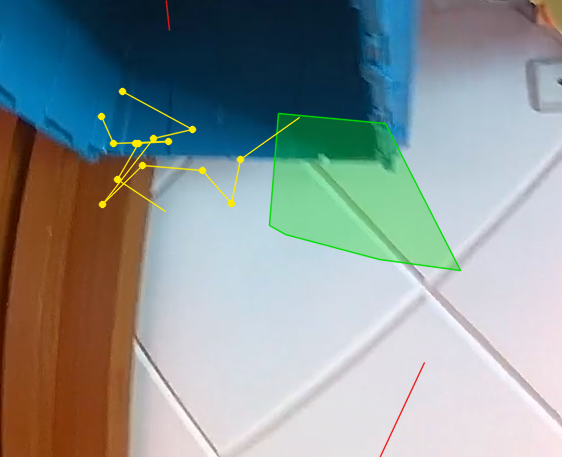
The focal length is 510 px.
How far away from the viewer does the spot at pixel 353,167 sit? 76.1 cm
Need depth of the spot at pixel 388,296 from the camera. 71.5 cm
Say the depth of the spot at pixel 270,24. 61.9 cm
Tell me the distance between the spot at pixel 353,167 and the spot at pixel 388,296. 20.0 cm
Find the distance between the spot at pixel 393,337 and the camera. 70.3 cm
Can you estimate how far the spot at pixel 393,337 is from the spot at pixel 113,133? 47.4 cm
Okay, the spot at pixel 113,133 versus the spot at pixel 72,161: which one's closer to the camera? the spot at pixel 113,133
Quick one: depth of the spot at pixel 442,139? 71.9 cm
